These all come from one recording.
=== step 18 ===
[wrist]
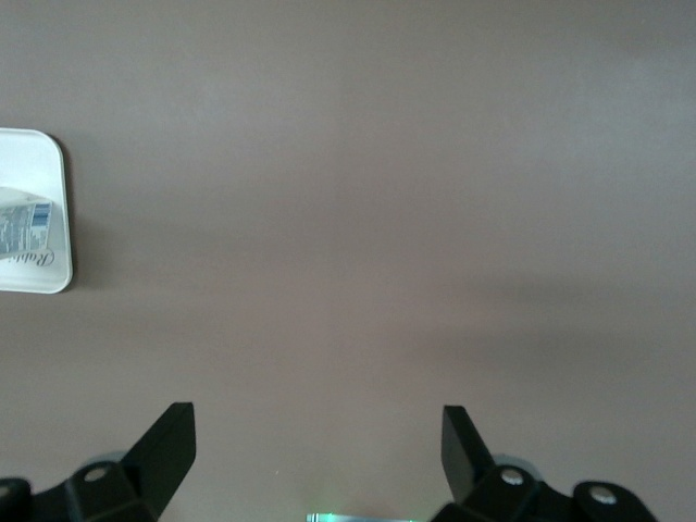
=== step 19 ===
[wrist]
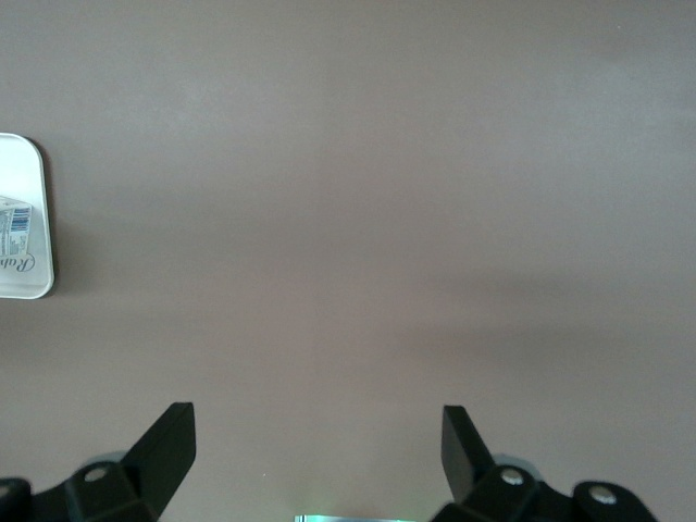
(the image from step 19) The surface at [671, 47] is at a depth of 50.9 cm.
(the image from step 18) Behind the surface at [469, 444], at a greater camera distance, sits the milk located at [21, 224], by 42.0 cm.
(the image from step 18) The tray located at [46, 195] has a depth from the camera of 56.1 cm.
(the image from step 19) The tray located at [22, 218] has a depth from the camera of 55.3 cm.
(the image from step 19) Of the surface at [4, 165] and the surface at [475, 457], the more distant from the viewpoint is the surface at [4, 165].
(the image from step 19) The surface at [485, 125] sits 53.1 cm from the camera.
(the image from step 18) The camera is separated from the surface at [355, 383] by 60.3 cm.
